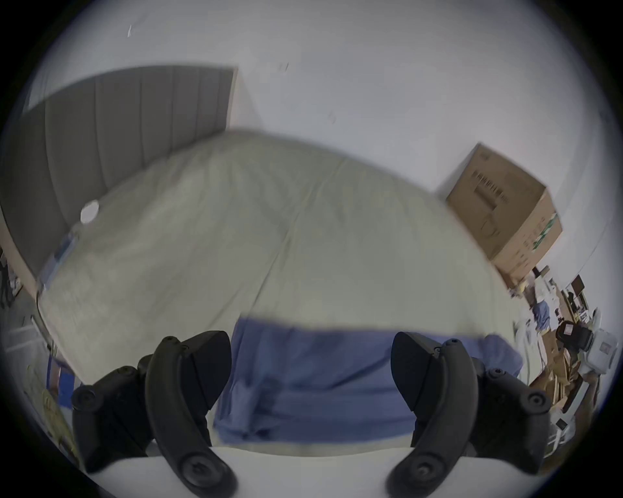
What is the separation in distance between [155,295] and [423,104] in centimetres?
130.4

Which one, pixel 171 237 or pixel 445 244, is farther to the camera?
pixel 445 244

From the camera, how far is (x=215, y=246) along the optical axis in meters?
0.283

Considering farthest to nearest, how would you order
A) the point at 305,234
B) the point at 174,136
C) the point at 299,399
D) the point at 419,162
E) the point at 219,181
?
the point at 419,162 > the point at 174,136 > the point at 219,181 > the point at 305,234 > the point at 299,399

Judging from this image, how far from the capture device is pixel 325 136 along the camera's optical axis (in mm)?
925

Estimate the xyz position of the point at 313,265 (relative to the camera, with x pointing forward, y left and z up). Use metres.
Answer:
(0.317, -0.003, -0.027)

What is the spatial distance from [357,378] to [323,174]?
0.579 meters

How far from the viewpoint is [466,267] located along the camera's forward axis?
1.606 ft

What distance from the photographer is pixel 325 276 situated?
308 mm

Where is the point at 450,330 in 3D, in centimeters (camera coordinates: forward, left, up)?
(29.4, -29.5, -17.2)

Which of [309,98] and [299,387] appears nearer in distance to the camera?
[299,387]

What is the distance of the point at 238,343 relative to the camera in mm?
196

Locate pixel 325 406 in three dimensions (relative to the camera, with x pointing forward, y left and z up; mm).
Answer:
(168, -16, -188)

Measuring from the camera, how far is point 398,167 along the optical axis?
98.5 cm

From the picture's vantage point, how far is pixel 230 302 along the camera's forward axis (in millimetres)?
230

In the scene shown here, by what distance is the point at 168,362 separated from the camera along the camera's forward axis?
45mm

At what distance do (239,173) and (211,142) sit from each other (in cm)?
33.2

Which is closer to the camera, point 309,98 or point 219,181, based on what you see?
point 219,181

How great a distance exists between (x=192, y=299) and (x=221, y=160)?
0.460 metres

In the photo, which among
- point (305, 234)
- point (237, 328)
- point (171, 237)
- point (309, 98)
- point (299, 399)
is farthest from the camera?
point (309, 98)

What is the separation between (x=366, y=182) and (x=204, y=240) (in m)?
0.603

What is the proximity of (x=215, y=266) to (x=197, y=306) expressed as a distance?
0.071 meters

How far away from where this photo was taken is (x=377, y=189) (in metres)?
0.649
